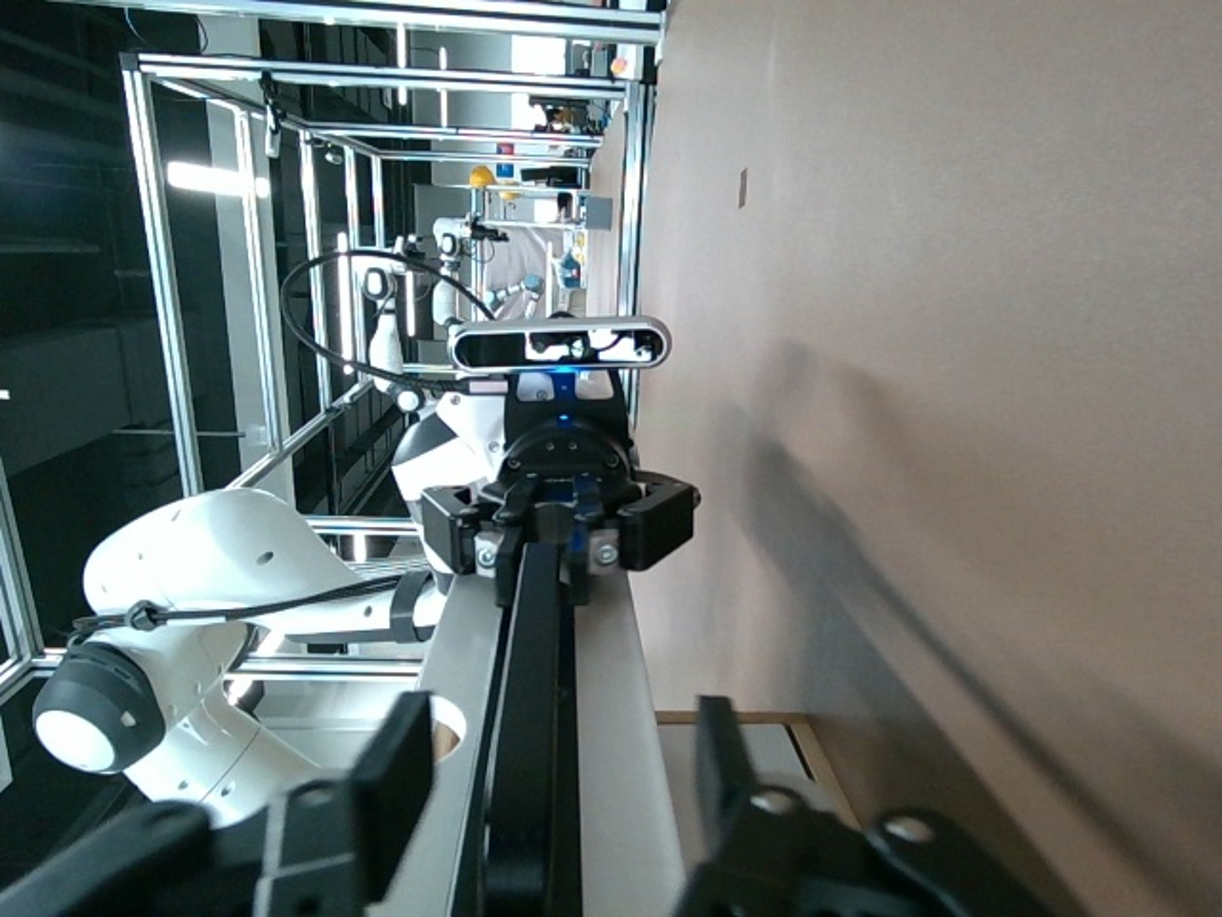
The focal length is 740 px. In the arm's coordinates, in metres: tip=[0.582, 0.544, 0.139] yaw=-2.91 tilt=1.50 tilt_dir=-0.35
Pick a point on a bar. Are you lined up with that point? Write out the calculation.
Bar: pixel (543, 746)
Going straight down, the gripper lands at: (1162, 724)
Error right in the image ~ -0.024 m
Error up in the image ~ -0.002 m
Image right, in the arm's axes = (cos(yaw), sin(yaw)) = (cos(-2.91), sin(-2.91)) = (-0.973, -0.230)
Image up, in the arm's axes = (-sin(yaw), cos(yaw)) = (0.230, -0.973)
Move = error right * image right + error up * image up = -0.024 * (-0.973, -0.230) + (-0.002) * (0.230, -0.973) = (0.023, 0.007) m
Target = tip + move = (0.582, 0.544) + (0.023, 0.007) = (0.605, 0.551) m
Length of the move = sqrt(0.023**2 + 0.007**2) = 0.024 m
Lined up (within 0.02 m)? 0.024 >= 0.02, so no
